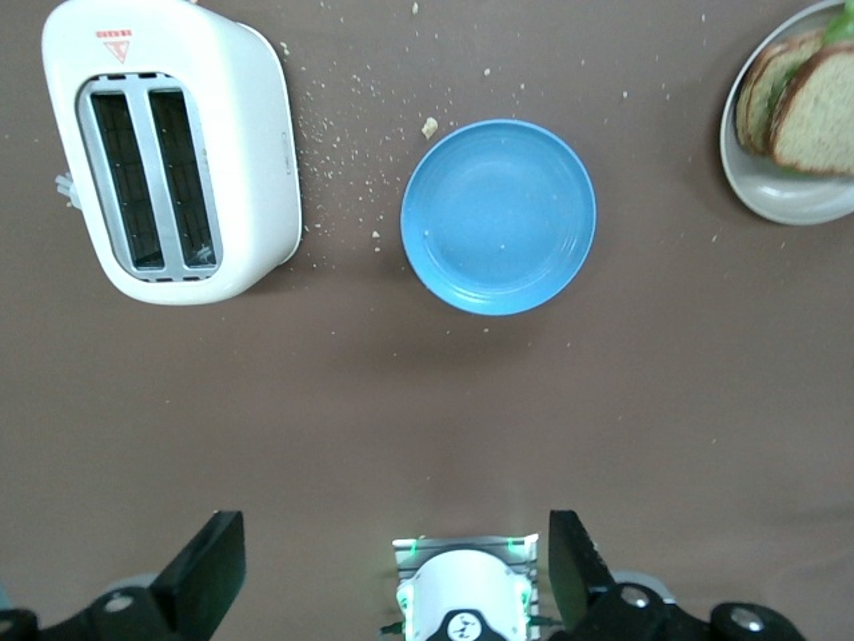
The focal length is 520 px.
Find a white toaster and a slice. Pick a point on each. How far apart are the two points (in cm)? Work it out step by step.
White toaster: pixel (170, 92), depth ≈ 36.9 cm
Slice: pixel (810, 136), depth ≈ 46.3 cm
Gap in the image plane ≈ 53.1 cm
Depth gap = 46.3 - 36.9 = 9.4 cm
Distance = √(gap in the image plane² + depth gap²) = √(53.1² + 9.4²) = 53.9 cm
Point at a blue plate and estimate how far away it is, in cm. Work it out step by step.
Pixel: (499, 200)
Opposite edges: (499, 120), (499, 314)
Size in pixels = 314 - 120 = 194 px
True size ≈ 19.6 cm
Depth = focal length · true size / size in pixels = 520 · 19.6 / 194 = 52.5 cm
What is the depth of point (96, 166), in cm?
37.5
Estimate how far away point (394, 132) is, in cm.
51.7
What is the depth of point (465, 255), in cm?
55.6
